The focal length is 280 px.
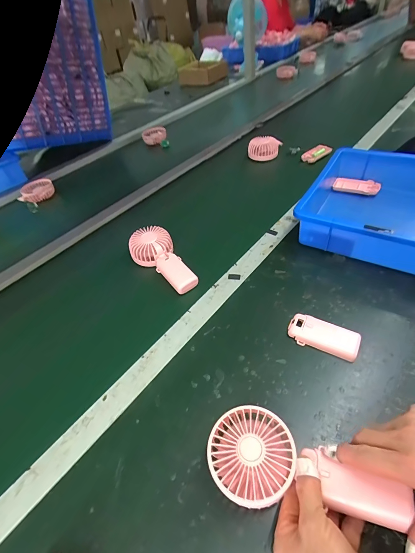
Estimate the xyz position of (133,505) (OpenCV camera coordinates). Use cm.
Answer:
(-7.9, 24.6, 30.5)

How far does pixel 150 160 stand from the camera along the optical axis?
1.054 metres

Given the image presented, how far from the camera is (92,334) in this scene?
0.613 meters

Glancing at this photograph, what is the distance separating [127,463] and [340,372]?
288mm

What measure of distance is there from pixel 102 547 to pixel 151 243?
17.31 inches

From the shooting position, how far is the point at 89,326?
61.3cm

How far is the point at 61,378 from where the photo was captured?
1.875ft

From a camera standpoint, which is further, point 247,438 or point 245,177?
point 245,177

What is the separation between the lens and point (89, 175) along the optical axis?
91.5 cm

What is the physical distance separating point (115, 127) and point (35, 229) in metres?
0.693

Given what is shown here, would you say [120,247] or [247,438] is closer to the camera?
[247,438]

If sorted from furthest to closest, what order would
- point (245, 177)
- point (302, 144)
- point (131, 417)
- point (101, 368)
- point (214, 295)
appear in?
point (302, 144) → point (245, 177) → point (101, 368) → point (214, 295) → point (131, 417)

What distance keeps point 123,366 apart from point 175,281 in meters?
0.234

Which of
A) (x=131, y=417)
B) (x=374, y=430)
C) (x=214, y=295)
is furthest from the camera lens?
(x=214, y=295)

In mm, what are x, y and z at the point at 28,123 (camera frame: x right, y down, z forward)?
(-547, -468, 871)

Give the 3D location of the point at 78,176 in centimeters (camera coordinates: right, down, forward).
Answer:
(-40.4, -31.1, 88.8)

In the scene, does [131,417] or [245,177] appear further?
[245,177]

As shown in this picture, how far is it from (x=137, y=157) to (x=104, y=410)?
91.6 centimetres

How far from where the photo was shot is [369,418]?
0.337 m

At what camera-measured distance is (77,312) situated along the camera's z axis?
2.003 feet

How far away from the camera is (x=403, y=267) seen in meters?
0.479

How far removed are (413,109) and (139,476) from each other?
59.55 inches

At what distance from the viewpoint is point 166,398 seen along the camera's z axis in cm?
37.9
